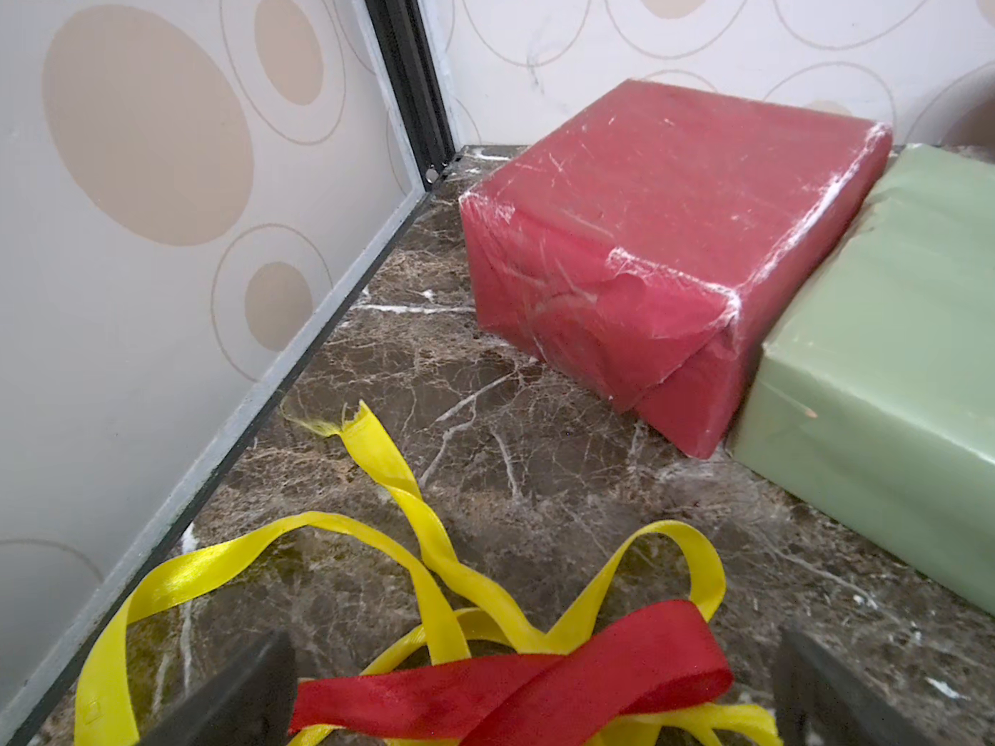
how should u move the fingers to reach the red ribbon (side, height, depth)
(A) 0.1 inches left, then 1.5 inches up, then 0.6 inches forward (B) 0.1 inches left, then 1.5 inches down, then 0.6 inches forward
B
